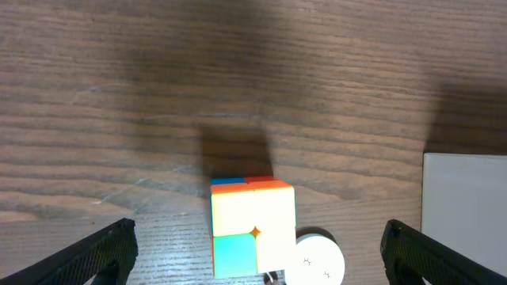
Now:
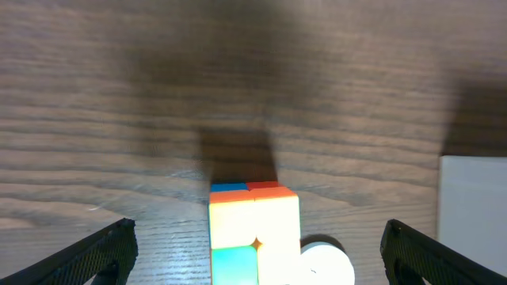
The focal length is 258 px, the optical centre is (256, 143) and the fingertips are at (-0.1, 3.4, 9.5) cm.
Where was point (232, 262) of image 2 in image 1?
[233, 249]
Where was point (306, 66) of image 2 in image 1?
[299, 67]
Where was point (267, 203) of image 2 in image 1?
[265, 194]
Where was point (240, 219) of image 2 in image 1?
[240, 208]
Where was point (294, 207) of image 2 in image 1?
[290, 198]
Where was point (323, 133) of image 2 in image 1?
[316, 131]
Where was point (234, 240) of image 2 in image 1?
[234, 228]
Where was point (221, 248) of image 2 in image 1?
[222, 235]
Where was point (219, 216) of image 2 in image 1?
[221, 206]
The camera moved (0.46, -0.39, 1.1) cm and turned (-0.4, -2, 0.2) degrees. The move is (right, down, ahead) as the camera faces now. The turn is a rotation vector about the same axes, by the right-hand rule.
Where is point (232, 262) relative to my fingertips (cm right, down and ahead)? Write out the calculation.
In image 1: (233, 249)
Lens distortion: small
Without the rotation = (233, 249) rotated by (0.4, 2, -0.2) degrees = (242, 247)
Shift in y = 247 − 262 = -15 px
Pixels from centre = 247 − 143 = 104 px
Depth = (focal length × move down − pixels from centre × move ahead) ÷ shift = (258 × (-0.39) − 104 × 1.1) ÷ (-15) = (-100.62 − 114.4) ÷ (-15) = -215.02 ÷ (-15) = 14.3 cm
Right of the camera = (x − centre x) × depth ÷ focal length = (232 − 256) × 14.3 ÷ 258 = -1.3 cm
Down from the camera = (y − centre y) × depth ÷ focal length = (262 − 143) × 14.3 ÷ 258 = 6.6 cm
Offset = (right, down, depth) − fingertips = (-1.3, 6.6, 14.3) − (-0.1, 3.4, 9.5) = (-1.2, 3.2, 4.8) cm
Would closing now pinch that exact spot? no
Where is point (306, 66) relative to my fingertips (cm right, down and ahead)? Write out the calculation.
In image 1: (299, 67)
Lens distortion: small
Without the rotation = (299, 67) rotated by (0.4, 2, -0.2) degrees = (308, 64)
Shift in x = 308 − 306 = 2 px, too small to triangulate
Estimated depth ≈ 19.4 cm
Right of the camera = (x − centre x) × depth ÷ focal length = (306 − 256) × 19.4 ÷ 258 = 3.8 cm
Down from the camera = (y − centre y) × depth ÷ focal length = (66 − 143) × 19.4 ÷ 258 = -5.8 cm
Offset = (right, down, depth) − fingertips = (3.8, -5.8, 19.4) − (-0.1, 3.4, 9.5) = (3.9, -9.2, 9.9) cm
Would closing now pinch that exact spot? no
